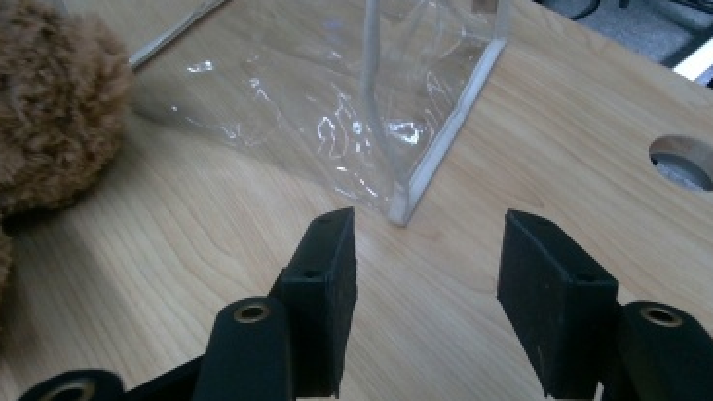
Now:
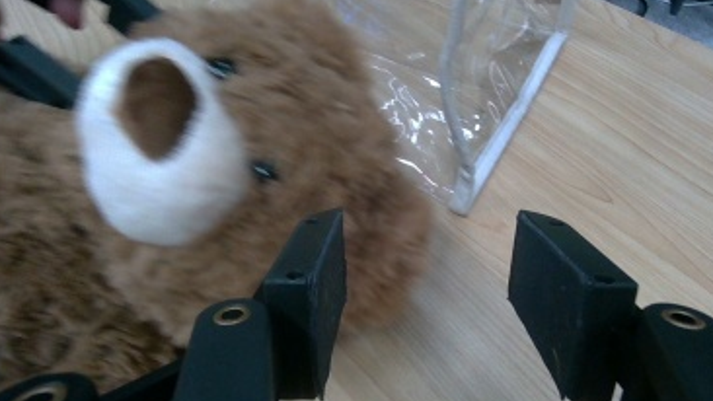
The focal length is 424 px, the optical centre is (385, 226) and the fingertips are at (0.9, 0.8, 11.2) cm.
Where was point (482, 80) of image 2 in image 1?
[418, 88]
